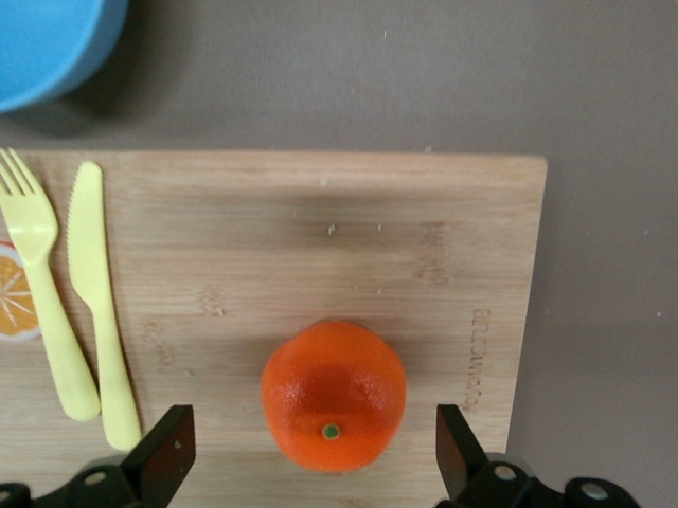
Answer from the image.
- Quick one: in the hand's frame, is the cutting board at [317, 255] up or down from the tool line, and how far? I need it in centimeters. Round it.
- Move the gripper 6 centimeters up.
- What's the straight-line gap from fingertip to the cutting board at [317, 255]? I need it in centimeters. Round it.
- About 9 centimeters from the cutting board at [317, 255].
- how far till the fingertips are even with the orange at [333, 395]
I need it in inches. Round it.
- Close to 1 inch.
